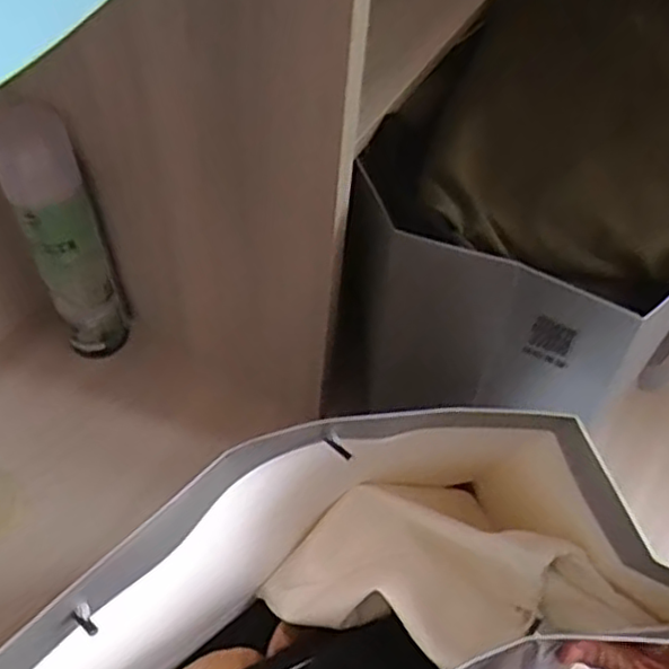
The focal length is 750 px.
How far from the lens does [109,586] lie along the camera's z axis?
0.306 m

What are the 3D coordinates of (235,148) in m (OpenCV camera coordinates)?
(-0.055, -0.103, 0.418)

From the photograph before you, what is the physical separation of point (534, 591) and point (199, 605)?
0.203m

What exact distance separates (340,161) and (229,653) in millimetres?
290

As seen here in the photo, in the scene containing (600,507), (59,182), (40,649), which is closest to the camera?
(40,649)

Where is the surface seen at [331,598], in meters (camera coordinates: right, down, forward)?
(-0.002, 0.154, 0.431)

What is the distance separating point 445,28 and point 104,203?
0.265m

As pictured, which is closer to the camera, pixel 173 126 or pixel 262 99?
pixel 262 99

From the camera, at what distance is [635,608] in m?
0.387

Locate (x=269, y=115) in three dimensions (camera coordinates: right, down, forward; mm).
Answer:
(-33, -111, 384)

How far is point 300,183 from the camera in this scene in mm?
408

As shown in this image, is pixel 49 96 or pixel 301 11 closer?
pixel 301 11

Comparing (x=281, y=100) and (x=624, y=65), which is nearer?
(x=281, y=100)

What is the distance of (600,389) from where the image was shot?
1.393ft

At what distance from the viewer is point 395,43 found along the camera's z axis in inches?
19.38

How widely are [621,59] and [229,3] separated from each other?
256mm

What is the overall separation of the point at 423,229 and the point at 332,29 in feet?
0.402

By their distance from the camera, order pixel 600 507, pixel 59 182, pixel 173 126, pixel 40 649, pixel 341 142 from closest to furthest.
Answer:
pixel 40 649, pixel 600 507, pixel 341 142, pixel 173 126, pixel 59 182

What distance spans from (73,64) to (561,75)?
28.9 centimetres

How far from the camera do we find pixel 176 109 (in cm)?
42.0

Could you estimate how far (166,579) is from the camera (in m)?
0.458

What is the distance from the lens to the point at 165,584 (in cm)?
45.8

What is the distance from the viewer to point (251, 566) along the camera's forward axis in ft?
1.535
